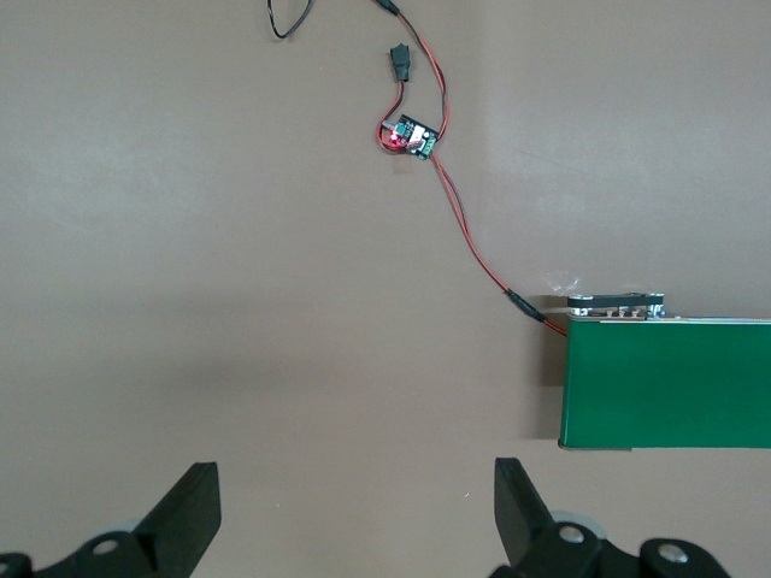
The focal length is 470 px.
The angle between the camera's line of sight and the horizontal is 82°.
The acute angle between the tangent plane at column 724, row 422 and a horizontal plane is 1°.
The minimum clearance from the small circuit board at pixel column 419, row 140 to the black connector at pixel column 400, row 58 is 4 centimetres.
